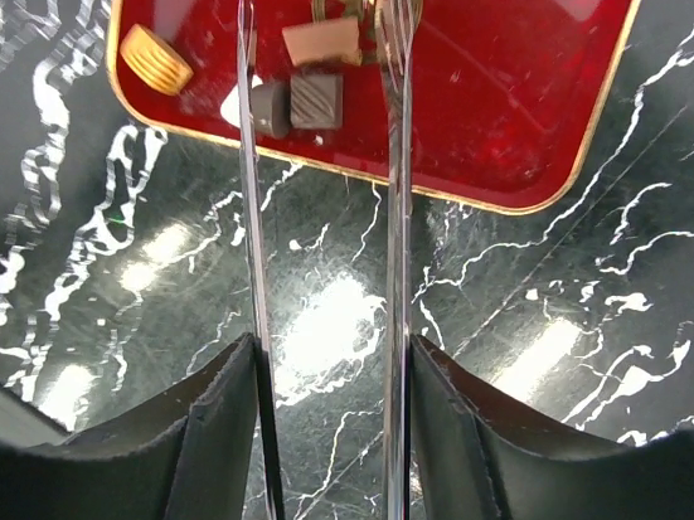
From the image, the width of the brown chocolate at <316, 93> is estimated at 0.026 m.
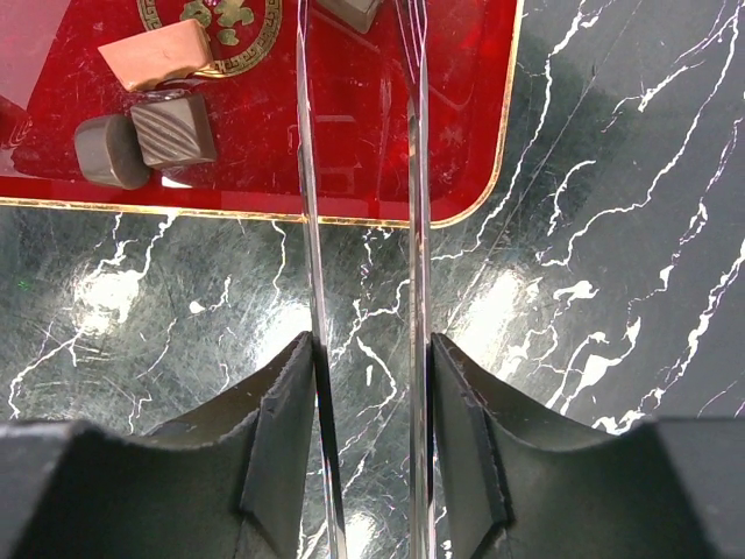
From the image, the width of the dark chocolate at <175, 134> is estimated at 0.027 m.
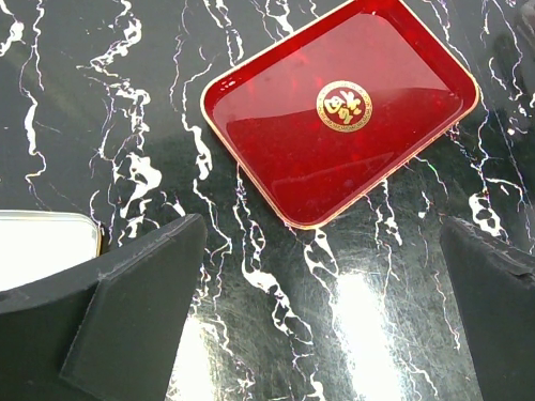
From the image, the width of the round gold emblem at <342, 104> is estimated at 0.054 m.
